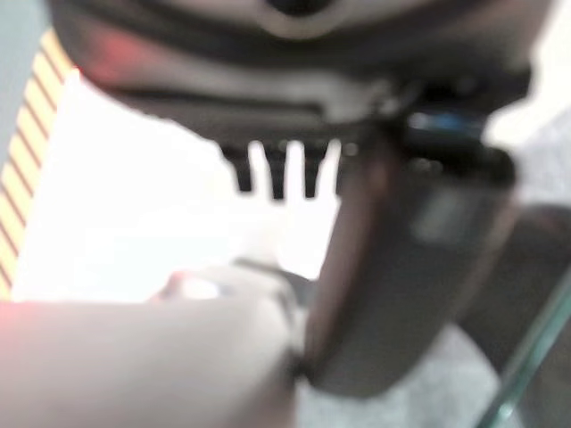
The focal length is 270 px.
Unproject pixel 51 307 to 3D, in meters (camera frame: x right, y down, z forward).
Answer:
(-0.055, 0.018, 0.060)

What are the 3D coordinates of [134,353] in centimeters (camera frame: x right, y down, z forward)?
(-3.5, 2.7, 5.9)

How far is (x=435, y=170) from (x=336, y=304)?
0.037 metres

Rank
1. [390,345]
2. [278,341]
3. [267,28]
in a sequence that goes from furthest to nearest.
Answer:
1. [278,341]
2. [390,345]
3. [267,28]

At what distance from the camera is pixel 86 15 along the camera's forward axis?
35 millimetres

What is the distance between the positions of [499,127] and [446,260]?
0.538 metres

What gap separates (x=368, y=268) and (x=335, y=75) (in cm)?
3.4

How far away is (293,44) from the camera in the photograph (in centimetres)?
3.8

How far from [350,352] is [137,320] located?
0.175 feet

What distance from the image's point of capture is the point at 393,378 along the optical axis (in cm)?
7.4

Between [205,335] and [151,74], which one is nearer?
[151,74]

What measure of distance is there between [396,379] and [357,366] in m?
0.011

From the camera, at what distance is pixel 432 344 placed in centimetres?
6.3

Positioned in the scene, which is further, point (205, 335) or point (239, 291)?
point (239, 291)

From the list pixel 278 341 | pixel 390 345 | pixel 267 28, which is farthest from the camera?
pixel 278 341

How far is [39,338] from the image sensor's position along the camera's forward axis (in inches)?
2.09

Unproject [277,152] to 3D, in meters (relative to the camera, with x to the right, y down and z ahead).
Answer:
(-0.009, -0.032, 0.119)

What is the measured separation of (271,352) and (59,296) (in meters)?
0.545

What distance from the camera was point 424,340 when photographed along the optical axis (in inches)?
2.40

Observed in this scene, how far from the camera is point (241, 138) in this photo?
2.59 inches

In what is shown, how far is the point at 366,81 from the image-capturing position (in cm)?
4.2

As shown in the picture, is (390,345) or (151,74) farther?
(390,345)

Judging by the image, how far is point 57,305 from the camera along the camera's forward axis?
0.061 meters
